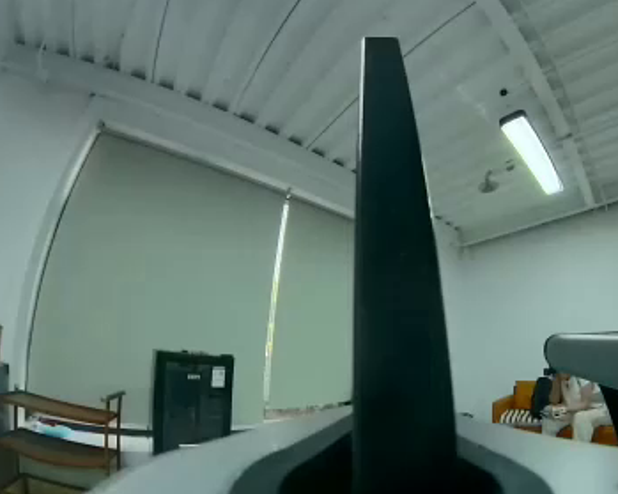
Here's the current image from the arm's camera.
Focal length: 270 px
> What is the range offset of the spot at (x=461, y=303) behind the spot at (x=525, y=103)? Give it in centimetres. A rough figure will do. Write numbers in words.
one hundred ninety-three centimetres
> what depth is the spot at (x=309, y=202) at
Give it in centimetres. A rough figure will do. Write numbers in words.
two hundred eighty-six centimetres
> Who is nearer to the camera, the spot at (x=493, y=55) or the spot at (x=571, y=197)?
the spot at (x=493, y=55)
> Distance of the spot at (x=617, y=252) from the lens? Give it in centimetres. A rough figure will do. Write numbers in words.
one hundred eighty-four centimetres
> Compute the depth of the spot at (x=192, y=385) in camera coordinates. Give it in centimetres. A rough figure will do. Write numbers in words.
one hundred twenty-four centimetres
